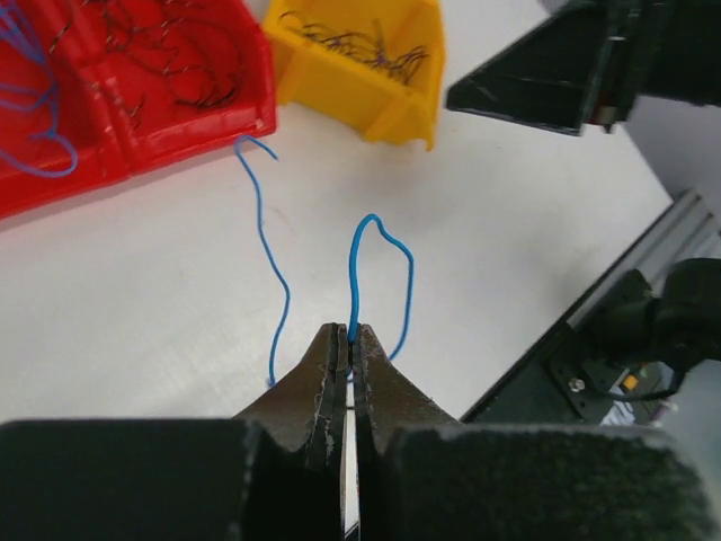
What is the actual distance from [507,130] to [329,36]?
0.225 m

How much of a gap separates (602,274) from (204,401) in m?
0.454

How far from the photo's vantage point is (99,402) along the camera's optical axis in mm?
318

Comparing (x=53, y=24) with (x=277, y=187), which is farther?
(x=277, y=187)

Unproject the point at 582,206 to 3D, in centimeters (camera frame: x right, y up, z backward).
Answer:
(26.2, 7.5, -57.7)

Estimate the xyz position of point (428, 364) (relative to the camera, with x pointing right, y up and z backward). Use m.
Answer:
(0.059, -0.084, -0.430)

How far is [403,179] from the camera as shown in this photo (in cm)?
47.5

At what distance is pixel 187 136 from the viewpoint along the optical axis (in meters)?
0.350

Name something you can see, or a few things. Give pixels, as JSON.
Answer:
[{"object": "thin blue cable", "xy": [354, 254]}]

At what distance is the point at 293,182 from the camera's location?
1.390 ft

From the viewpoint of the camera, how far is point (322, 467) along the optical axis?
0.053 meters

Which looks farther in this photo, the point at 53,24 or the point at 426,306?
the point at 426,306

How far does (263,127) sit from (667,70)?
27.4 cm

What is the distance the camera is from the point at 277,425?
0.238 feet

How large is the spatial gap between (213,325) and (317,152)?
0.183 m

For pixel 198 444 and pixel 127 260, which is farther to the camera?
pixel 127 260

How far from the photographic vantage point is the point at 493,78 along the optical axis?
0.276m

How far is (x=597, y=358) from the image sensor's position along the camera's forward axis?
0.503 meters
